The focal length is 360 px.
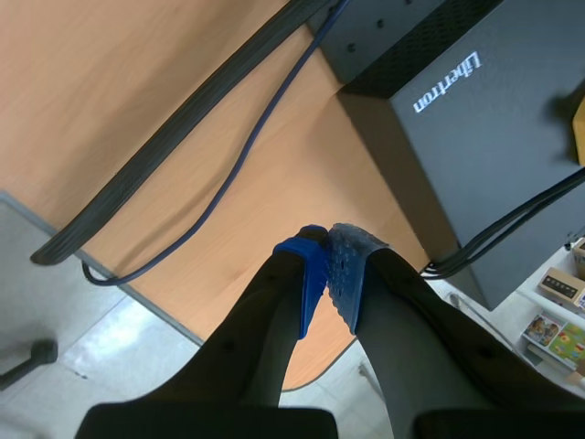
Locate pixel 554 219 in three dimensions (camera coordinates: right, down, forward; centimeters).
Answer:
(25.0, -0.6, 34.4)

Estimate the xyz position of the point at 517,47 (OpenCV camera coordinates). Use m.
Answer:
(0.158, -0.128, 0.253)

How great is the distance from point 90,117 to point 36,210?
3.02 inches

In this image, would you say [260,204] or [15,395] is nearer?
[260,204]

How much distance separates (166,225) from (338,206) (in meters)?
0.154

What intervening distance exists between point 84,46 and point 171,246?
5.92 inches

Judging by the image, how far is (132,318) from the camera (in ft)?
3.542

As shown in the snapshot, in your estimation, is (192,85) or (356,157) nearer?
(192,85)

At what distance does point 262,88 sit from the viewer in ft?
0.902

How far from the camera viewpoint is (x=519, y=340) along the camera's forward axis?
2.073 meters

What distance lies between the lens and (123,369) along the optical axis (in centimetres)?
113.1

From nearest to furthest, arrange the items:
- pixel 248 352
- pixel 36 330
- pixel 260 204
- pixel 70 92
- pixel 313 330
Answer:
1. pixel 248 352
2. pixel 70 92
3. pixel 260 204
4. pixel 313 330
5. pixel 36 330

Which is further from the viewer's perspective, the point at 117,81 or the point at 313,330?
the point at 313,330

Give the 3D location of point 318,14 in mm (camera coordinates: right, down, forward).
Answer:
(17, -156, 262)

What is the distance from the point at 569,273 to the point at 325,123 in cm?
215.8

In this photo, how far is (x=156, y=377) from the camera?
1.188 m

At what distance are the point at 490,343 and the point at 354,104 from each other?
0.802 ft

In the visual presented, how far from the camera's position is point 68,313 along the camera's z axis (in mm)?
1003

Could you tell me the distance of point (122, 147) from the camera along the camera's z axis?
0.256 m

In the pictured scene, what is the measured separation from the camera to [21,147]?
234 millimetres

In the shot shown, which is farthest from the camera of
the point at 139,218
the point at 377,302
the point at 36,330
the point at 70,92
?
the point at 36,330

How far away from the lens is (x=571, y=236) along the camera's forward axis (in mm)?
364

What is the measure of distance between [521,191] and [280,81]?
0.738ft
